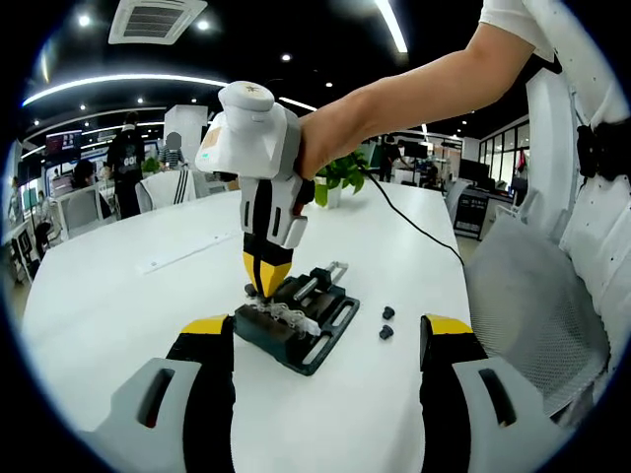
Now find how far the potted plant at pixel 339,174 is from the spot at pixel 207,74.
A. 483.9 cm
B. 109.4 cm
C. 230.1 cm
A.
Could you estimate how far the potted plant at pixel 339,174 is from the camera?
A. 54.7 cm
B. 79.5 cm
B.
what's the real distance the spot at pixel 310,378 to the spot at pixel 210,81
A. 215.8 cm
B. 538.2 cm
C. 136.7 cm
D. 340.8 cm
B.
